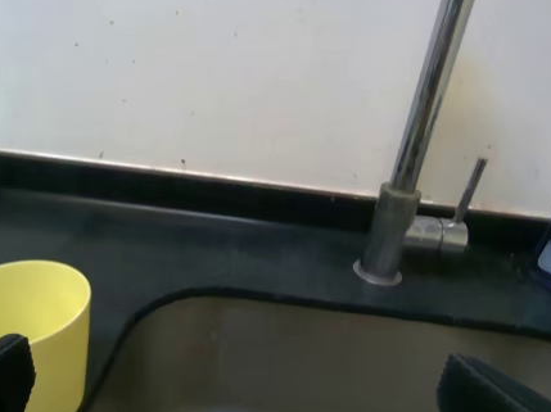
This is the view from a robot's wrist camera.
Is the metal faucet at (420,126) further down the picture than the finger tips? No.
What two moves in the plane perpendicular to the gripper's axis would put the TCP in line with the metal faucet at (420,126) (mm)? You'd move 163 mm right and 30 mm down.
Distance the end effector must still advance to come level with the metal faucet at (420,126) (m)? 0.311 m more.
